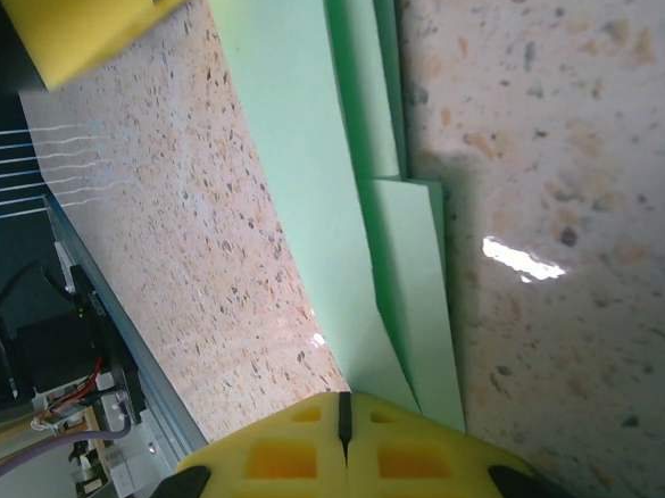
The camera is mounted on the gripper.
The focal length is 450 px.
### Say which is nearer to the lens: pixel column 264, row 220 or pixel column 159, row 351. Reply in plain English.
Of pixel column 264, row 220 and pixel column 159, row 351, the camera is closer to pixel column 264, row 220.

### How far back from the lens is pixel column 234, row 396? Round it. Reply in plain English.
The depth of pixel column 234, row 396 is 7 inches.

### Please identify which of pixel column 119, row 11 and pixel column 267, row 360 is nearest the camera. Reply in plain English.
Looking at pixel column 119, row 11 and pixel column 267, row 360, what sits nearer the lens is pixel column 119, row 11.

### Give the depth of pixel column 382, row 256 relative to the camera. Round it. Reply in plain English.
Relative to the camera, pixel column 382, row 256 sits at a depth of 3 inches.

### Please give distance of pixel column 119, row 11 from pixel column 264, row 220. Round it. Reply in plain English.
distance from pixel column 119, row 11 to pixel column 264, row 220 is roughly 2 inches

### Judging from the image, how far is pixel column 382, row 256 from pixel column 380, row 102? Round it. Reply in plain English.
The actual distance between pixel column 382, row 256 and pixel column 380, row 102 is close to 1 inch.

